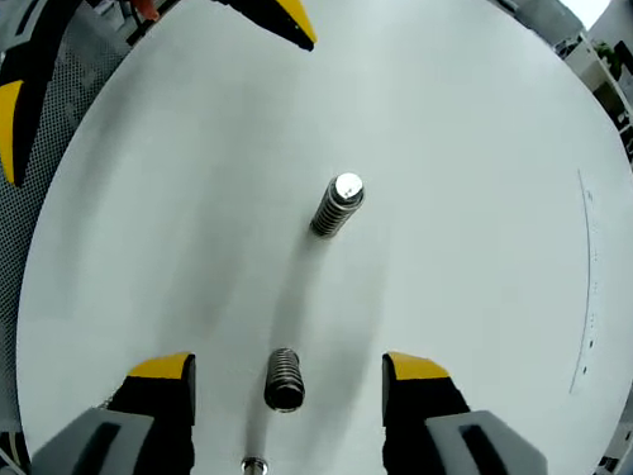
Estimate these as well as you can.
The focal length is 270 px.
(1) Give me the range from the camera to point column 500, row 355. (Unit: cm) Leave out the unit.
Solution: 15.8
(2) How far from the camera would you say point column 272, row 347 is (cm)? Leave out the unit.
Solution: 14.1
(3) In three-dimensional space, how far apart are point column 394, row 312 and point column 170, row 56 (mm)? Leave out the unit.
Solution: 278
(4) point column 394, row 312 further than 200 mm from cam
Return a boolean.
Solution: False
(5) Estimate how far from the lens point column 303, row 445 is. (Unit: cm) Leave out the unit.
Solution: 12.9
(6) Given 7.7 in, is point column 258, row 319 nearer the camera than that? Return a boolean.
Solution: True
